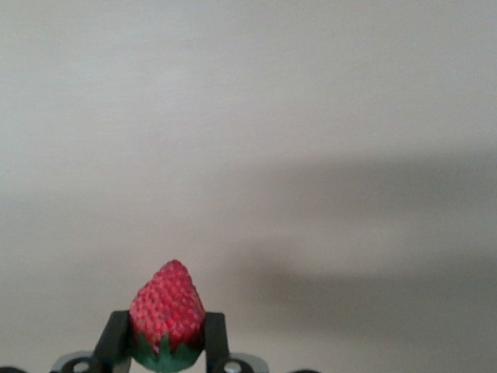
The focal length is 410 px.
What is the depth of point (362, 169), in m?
0.219
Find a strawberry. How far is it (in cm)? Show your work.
Pixel: (166, 312)
Edges: (130, 317), (204, 317)
Size in the image = 204 − 130 = 74 px
Physical size ≈ 2.7 cm
Depth = focal length × physical size ÷ size in the image = 410 × 2.7 ÷ 74 = 15.0 cm
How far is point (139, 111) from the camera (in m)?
0.240
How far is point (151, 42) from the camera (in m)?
0.232
